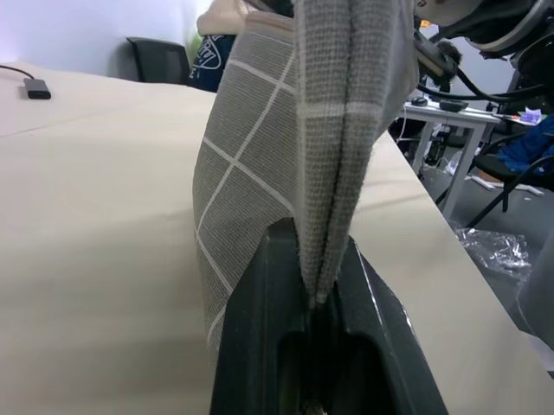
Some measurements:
In this picture, how far from the camera is the point at x=321, y=141 (m)? -> I'd say 0.060 m.
What's the spatial distance between the point at x=552, y=48 and the point at x=321, y=141 (m)? -> Just about 0.327 m.
For this image, is the camera closer to the point at x=532, y=35 or not, when compared with the point at x=286, y=290? True or false? -> false
What's the z-distance of the point at x=277, y=173 from the camera (m)? -> Looks like 0.114 m.
Report the depth value at the point at x=298, y=93. Use m. -> It's about 0.063 m away.
Estimate, in the real 3D scene, the distance from the point at x=298, y=93 to the point at x=532, y=35. Use m. -> Close to 0.318 m.
